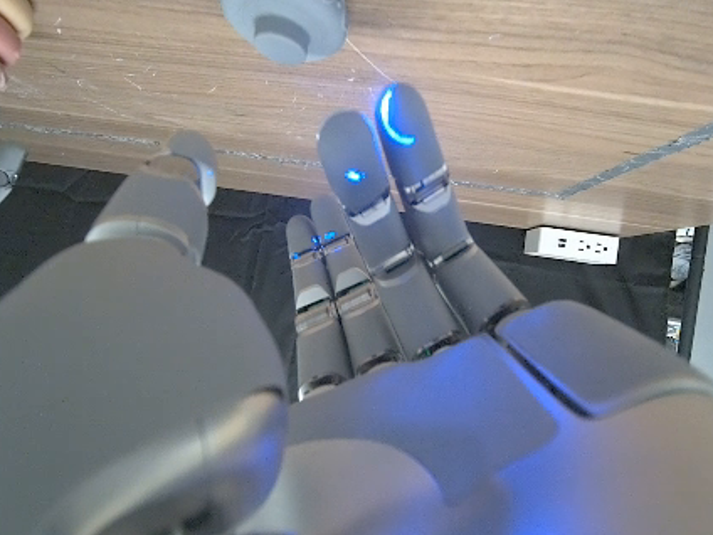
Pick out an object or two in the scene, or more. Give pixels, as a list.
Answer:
- grey ring (281, 7)

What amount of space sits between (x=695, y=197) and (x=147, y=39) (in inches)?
19.79

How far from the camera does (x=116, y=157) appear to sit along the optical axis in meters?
0.62

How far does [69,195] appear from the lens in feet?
2.58

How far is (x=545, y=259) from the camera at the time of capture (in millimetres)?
704

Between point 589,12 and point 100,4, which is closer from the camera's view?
point 589,12

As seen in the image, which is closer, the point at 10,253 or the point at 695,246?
the point at 695,246

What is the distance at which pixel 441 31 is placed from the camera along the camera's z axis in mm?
191

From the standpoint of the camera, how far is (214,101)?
1.081 ft

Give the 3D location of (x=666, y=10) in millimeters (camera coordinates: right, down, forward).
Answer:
(129, -98, 154)

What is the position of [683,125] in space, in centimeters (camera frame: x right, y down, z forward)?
(21.5, -8.6, 24.2)

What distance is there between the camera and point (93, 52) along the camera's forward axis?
0.28 m

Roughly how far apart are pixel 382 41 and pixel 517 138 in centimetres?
15.4

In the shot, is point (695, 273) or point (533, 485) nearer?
point (533, 485)

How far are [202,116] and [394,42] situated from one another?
9.32 inches

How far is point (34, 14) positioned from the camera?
239 mm

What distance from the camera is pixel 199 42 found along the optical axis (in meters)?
0.24

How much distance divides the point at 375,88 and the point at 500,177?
8.37 inches
